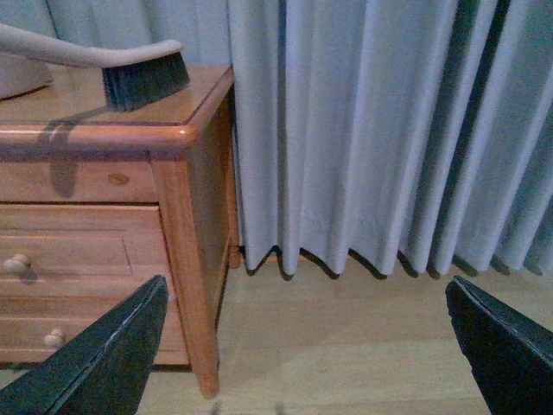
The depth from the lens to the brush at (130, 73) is 16 in.
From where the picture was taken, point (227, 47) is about 25 in away.
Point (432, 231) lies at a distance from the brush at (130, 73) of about 28 in.
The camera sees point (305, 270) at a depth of 37 in.
